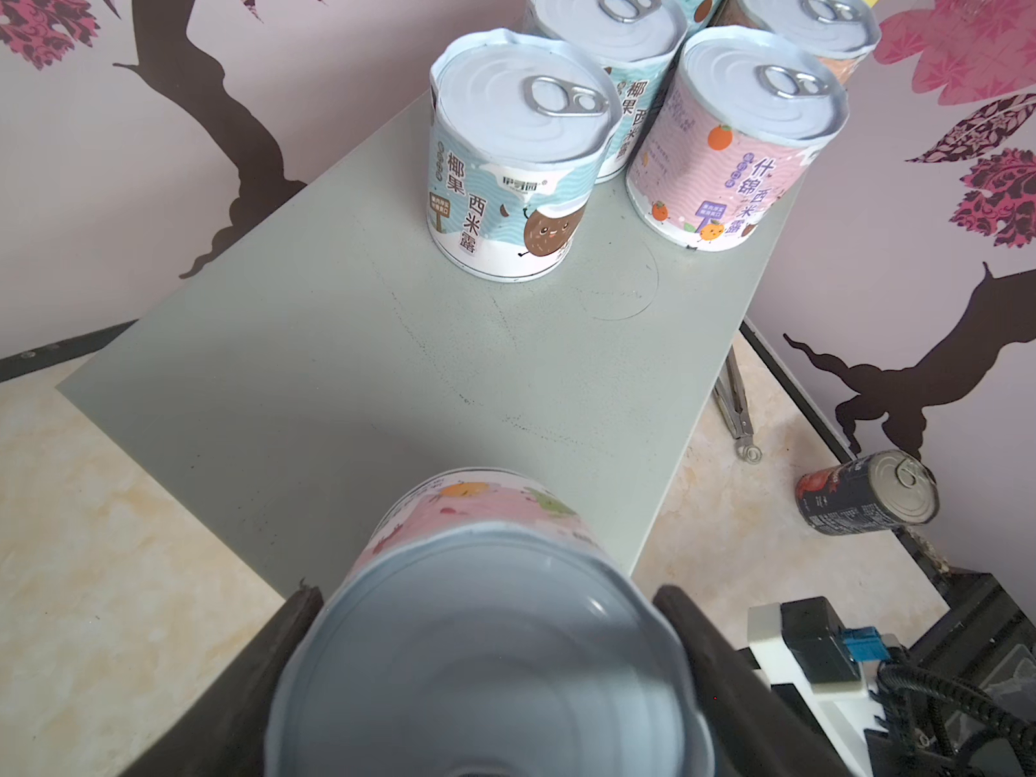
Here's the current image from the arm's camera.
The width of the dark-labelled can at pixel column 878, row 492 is 7.6 cm.
